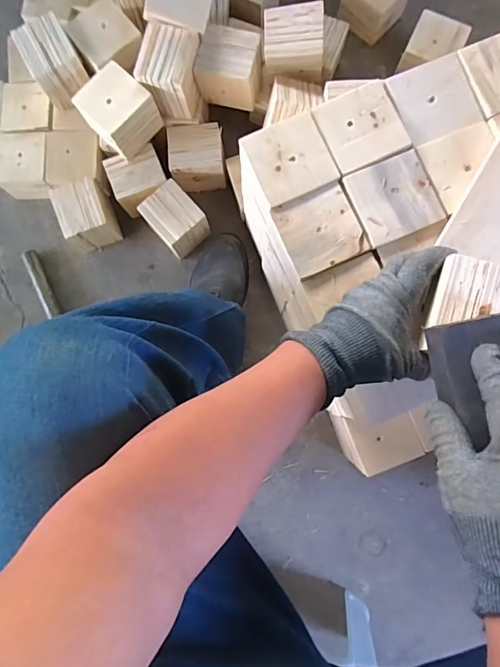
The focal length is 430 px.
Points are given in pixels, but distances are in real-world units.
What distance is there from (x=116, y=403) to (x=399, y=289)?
260mm

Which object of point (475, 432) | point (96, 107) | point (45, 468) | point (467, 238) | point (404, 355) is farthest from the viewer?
point (96, 107)

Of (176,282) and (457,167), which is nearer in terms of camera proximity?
(457,167)

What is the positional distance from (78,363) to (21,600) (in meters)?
0.15

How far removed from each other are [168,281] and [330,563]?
576 mm

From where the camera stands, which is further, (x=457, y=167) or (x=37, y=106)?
(x=37, y=106)

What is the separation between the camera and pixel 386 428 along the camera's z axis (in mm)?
622

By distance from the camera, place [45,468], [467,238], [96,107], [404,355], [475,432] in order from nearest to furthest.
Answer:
[45,468] < [475,432] < [404,355] < [467,238] < [96,107]

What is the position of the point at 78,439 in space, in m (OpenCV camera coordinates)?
(-0.114, 0.071, 0.288)

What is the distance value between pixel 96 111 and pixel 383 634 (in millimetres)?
980

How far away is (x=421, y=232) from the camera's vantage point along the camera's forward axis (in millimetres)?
501

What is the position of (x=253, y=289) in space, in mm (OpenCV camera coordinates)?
(6, -81, 788)

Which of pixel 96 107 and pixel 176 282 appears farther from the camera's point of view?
pixel 176 282

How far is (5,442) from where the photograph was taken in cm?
28.4

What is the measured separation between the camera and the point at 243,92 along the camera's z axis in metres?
0.70

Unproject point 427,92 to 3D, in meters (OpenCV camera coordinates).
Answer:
(0.212, -0.287, 0.518)

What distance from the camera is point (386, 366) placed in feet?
1.28

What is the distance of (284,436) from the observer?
0.33 m

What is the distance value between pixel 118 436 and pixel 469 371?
0.886 ft

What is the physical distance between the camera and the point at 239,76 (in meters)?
0.68

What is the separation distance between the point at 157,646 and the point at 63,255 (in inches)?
28.78

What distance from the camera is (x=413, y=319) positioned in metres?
0.40

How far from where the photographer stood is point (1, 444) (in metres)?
0.28
